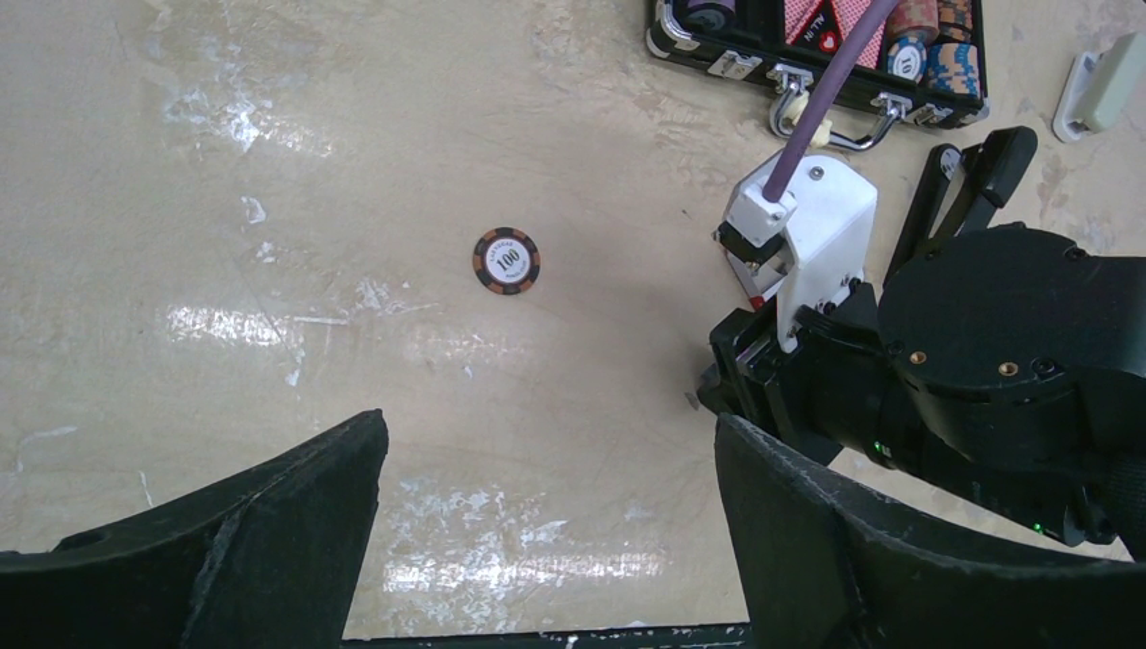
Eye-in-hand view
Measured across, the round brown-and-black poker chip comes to 3.9 centimeters.
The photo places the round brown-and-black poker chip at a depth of 34.0 centimeters.
